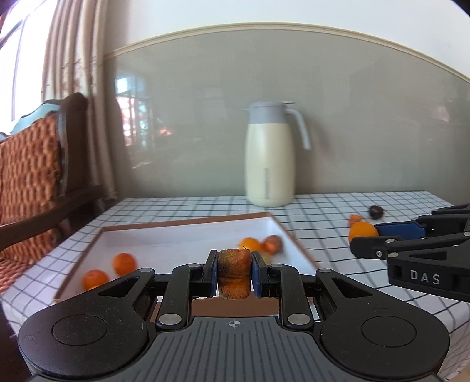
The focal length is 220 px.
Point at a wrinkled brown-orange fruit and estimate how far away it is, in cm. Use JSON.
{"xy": [234, 273], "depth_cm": 11.7}
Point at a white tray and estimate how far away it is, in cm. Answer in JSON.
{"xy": [182, 224], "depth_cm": 40.2}
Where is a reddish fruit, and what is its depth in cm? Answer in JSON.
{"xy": [273, 243], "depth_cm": 35.3}
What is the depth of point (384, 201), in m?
0.568
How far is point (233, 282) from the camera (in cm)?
11.6
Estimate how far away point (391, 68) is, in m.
0.531
